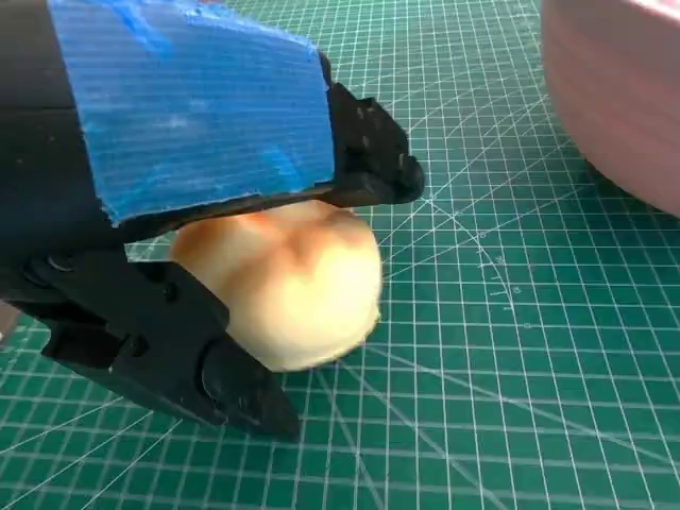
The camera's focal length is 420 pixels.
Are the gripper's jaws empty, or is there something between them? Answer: There is a round, cream and brown object between the jaws.
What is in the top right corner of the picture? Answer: It is a smooth, rounded pink object, only partly in view, that looks like a bowl.
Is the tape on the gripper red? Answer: No, it's blue.
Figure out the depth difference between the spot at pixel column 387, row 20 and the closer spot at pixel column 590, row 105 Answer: How much farther the spot at pixel column 387, row 20 is than the spot at pixel column 590, row 105 from the camera: 17.8 cm.
